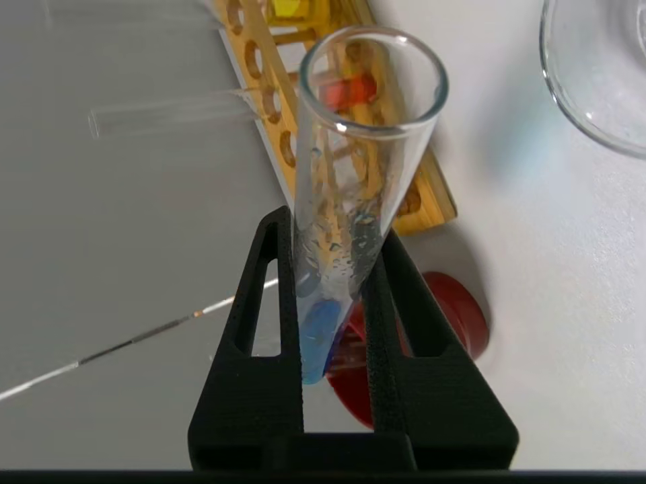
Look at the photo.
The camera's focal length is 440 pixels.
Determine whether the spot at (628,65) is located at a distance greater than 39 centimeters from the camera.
no
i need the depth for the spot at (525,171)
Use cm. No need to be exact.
24 centimeters
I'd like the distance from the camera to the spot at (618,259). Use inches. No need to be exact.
8 inches
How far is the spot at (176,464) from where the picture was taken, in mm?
386 millimeters
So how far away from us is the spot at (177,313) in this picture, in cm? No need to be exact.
41 centimeters
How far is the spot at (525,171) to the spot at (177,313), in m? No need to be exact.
0.32 meters
